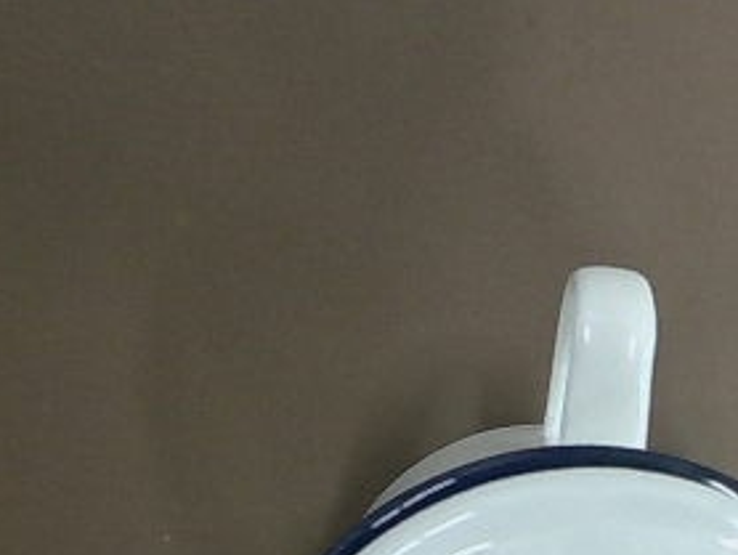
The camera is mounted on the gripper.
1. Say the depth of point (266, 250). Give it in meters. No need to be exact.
Approximately 0.29 meters.
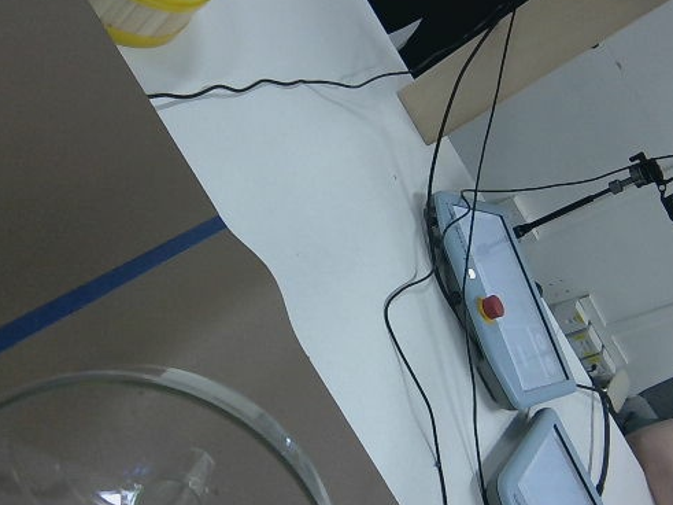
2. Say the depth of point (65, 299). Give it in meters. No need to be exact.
Approximately 0.30 meters.
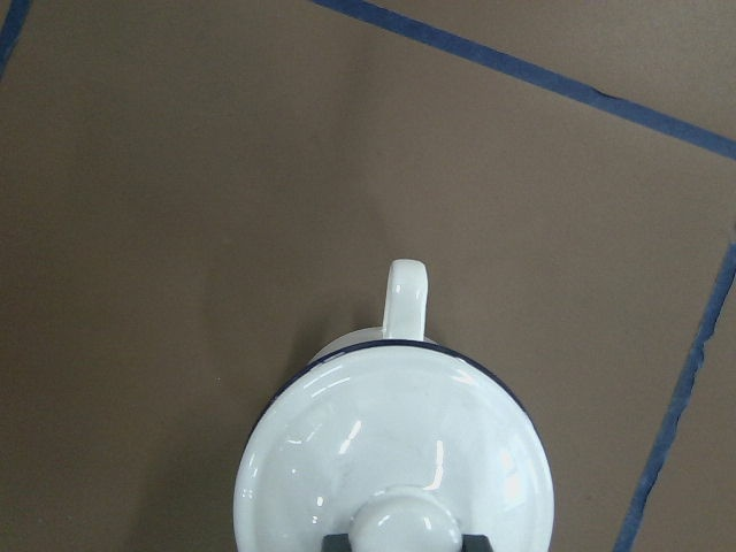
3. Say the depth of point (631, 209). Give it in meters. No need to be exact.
Approximately 0.29 meters.
